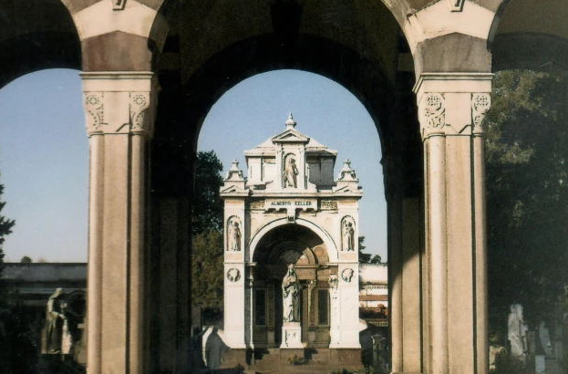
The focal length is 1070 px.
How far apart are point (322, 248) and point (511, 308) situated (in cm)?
1844

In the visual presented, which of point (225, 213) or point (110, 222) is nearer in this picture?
point (110, 222)

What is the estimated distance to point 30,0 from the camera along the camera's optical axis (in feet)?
52.7

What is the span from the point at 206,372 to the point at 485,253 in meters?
12.4

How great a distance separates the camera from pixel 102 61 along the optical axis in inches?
497

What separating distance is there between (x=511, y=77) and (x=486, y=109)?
23491 mm

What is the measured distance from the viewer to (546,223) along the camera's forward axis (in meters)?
29.1

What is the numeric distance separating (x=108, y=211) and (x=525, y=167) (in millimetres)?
19832

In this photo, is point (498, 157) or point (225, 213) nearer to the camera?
point (498, 157)

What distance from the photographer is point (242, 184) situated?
50.3 m

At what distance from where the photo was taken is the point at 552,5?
16.5 m

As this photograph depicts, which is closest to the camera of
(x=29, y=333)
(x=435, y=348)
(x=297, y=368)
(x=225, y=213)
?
(x=435, y=348)

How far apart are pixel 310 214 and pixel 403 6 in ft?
125

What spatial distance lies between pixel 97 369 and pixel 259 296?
129 ft

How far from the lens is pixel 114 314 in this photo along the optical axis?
12369 mm

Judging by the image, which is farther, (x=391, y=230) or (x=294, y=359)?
(x=294, y=359)

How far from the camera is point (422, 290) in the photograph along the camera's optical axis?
57.0ft

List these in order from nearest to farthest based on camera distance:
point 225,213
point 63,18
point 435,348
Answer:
point 435,348 → point 63,18 → point 225,213

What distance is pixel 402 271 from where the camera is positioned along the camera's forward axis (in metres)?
17.6

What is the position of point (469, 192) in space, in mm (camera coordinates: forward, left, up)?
(12659, -2197, -70)

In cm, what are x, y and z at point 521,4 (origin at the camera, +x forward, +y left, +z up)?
(1635, -363, 280)

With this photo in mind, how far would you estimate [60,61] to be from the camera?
17951 millimetres

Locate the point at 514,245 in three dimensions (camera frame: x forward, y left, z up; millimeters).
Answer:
(29413, -6326, -1613)
